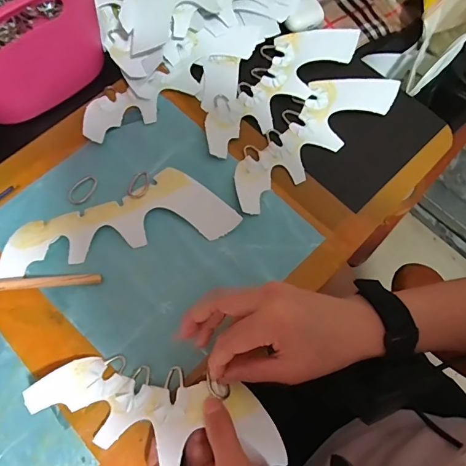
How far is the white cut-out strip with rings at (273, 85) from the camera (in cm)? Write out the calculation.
Opposite edges: (211, 155), (355, 29)
Actual span ≈ 22.0 cm
Span in pixels = sqrt((355 - 211)^2 + (155 - 29)^2) = 191 px
Focal length ≈ 390 px
Depth = focal length * actual span / span in pixels = 390 * 22.0 / 191 = 44.9 cm
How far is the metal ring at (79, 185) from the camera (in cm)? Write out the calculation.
Opposite edges: (70, 202), (95, 177)
Actual span ≈ 3.6 cm
Span in pixels = sqrt((95 - 70)^2 + (202 - 177)^2) = 35 px
Depth = focal length * actual span / span in pixels = 390 * 3.6 / 35 = 40.1 cm
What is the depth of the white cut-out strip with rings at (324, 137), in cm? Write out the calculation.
Opposite edges: (242, 211), (399, 81)
Actual span ≈ 22.7 cm
Span in pixels = sqrt((399 - 242)^2 + (211 - 81)^2) = 204 px
Depth = focal length * actual span / span in pixels = 390 * 22.7 / 204 = 43.4 cm
